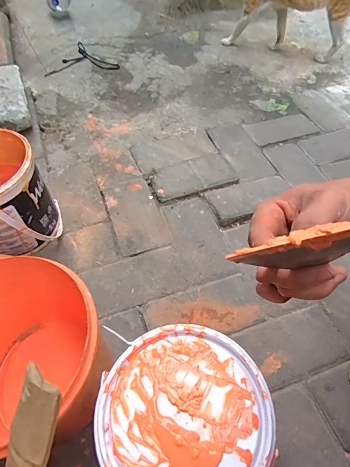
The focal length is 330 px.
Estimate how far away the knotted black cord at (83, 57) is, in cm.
119.5
